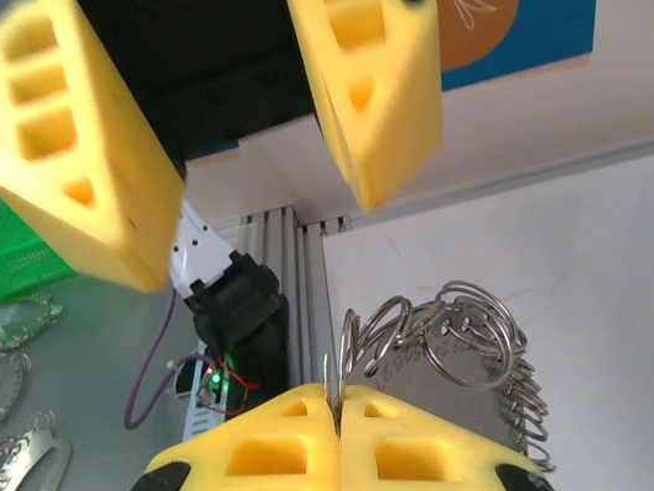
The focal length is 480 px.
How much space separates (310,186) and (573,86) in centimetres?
43.3

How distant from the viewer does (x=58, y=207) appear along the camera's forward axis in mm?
82

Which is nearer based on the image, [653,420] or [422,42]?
[422,42]

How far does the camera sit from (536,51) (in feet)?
2.233

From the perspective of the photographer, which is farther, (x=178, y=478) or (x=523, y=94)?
(x=523, y=94)

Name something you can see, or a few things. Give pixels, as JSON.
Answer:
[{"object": "keyring", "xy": [503, 373]}]

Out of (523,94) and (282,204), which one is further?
(282,204)

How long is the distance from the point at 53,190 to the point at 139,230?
16 mm

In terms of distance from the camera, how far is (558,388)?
0.453 metres

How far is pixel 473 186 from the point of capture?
80.8cm

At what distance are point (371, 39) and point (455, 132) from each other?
70.0 cm

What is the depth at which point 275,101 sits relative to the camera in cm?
15.1

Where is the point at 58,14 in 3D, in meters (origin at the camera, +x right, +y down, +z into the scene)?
(-0.054, -0.046, 0.096)

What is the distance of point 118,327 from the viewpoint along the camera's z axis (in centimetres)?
68.2

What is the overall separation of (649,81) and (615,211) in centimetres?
26.8

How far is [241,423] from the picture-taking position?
7.5 cm

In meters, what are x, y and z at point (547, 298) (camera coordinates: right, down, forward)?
(0.247, 0.059, 0.536)

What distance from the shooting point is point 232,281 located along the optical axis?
0.467 m
